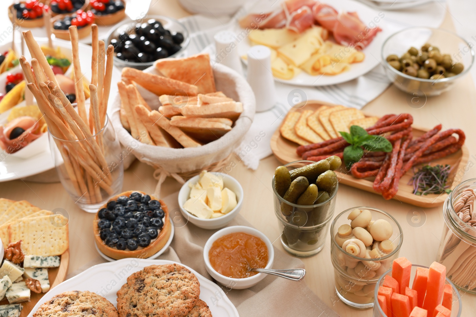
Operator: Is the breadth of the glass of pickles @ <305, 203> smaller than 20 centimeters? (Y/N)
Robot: Y
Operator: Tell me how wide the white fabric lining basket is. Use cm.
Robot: 19.4
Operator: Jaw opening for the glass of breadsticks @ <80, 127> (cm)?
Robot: 7.8
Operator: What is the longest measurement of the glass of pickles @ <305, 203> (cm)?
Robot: 11.3
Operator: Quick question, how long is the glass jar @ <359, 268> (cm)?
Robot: 11.6
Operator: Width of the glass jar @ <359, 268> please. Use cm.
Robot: 6.8
